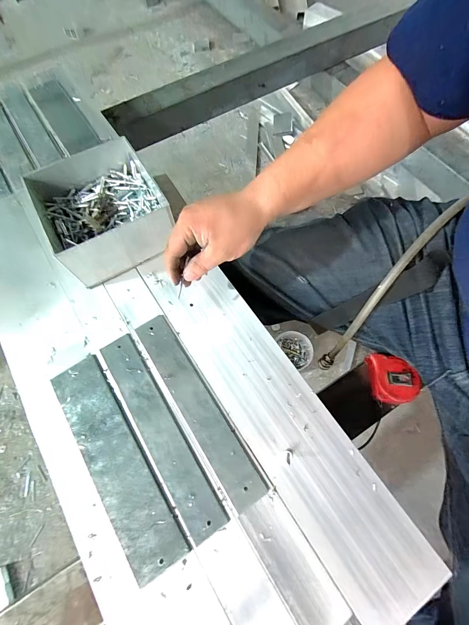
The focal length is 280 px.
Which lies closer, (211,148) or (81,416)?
(81,416)

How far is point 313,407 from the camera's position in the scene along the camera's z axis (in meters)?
0.34

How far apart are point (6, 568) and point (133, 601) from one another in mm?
763

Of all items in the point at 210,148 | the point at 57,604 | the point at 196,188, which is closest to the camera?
the point at 57,604

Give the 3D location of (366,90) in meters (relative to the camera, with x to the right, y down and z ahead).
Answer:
(0.135, -0.229, 0.292)

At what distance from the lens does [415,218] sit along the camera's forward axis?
38.6cm

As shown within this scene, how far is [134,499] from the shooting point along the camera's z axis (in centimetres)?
30.8

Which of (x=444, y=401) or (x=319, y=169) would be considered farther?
(x=444, y=401)

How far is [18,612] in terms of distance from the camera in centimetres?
35.7

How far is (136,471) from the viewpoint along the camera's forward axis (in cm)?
31.7

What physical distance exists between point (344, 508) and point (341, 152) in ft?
1.25

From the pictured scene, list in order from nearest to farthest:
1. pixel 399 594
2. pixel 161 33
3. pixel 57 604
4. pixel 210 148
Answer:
1. pixel 399 594
2. pixel 57 604
3. pixel 210 148
4. pixel 161 33

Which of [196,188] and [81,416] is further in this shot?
[196,188]

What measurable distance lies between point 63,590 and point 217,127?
146.1 centimetres

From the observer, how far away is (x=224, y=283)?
1.313ft

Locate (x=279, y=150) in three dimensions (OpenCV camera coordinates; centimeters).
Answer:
(21.6, -77.1, 135.3)

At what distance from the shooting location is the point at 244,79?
78.4 centimetres

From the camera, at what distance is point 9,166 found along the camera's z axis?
492 mm

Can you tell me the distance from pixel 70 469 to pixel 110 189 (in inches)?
14.92

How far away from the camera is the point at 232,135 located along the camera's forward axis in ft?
4.22

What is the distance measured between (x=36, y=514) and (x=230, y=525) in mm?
780

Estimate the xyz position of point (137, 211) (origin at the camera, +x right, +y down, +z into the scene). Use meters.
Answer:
(-0.139, -0.144, 0.405)

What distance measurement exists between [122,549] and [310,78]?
1.22m
